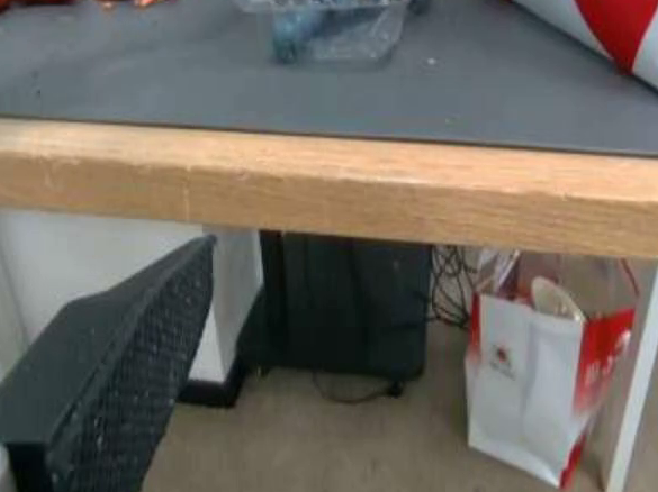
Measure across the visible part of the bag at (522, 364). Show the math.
Actual size ≈ 27.7 cm
Opposite edges: (466, 356), (610, 377)
Size in pixels = √((610 - 466)² + (377 - 356)²) = 146 px
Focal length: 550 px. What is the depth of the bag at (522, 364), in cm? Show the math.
Depth = focal length × actual size / size in pixels = 550 × 27.7 / 146 = 104.3 cm
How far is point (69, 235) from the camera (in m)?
1.13
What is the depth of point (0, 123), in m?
0.27
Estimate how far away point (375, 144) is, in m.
0.26
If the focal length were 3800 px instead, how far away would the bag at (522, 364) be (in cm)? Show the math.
Depth = focal length × actual size / size in pixels = 3800 × 27.7 / 146 = 721.0 cm
